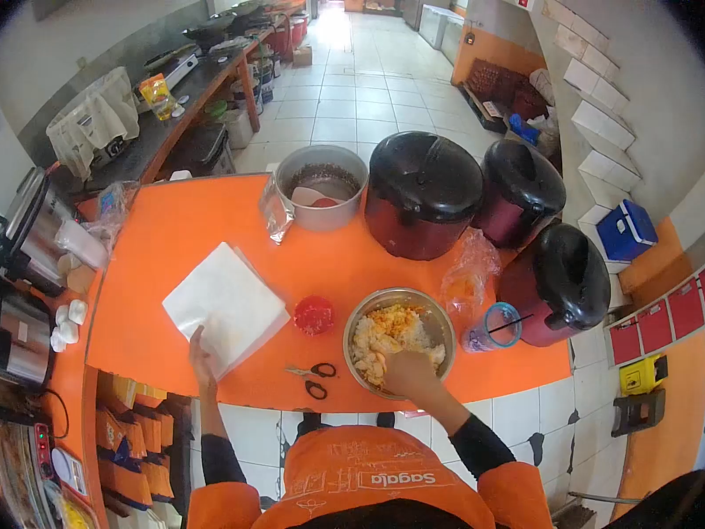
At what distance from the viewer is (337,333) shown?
1.944ft

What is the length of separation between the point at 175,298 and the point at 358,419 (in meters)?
1.11

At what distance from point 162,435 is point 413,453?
1.22 metres

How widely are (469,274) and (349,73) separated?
134.97 inches

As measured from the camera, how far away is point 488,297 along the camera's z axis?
66.1cm

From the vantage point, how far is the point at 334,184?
0.81m

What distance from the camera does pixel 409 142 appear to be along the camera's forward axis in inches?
21.23

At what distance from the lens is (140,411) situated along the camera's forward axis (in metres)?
0.79

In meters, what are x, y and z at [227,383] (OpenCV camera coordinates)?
(-0.288, 0.277, 0.537)

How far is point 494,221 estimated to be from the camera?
0.62 meters

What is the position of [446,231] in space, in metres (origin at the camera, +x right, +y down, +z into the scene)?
(0.217, -0.076, 0.596)

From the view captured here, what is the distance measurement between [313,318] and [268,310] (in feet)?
0.35

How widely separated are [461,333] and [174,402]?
4.373ft

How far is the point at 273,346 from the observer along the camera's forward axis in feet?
1.89

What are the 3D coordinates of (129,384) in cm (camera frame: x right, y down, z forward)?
(-95.1, 52.1, 77.6)

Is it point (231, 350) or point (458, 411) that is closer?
point (458, 411)

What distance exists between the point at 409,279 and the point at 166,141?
1.23 m

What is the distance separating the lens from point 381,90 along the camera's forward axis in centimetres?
271.1

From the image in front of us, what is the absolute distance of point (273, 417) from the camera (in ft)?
3.88
